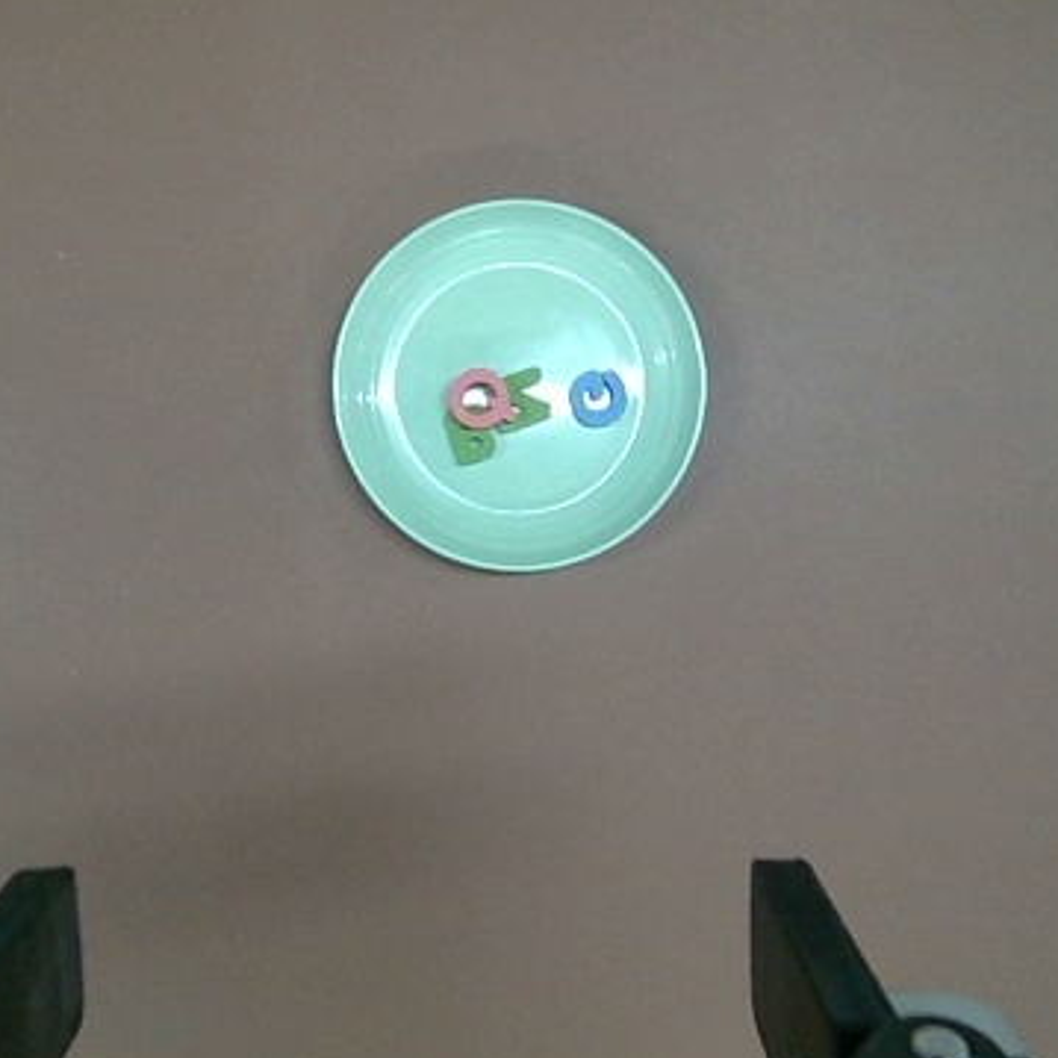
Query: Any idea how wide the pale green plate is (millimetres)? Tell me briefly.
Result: 198 mm or so.
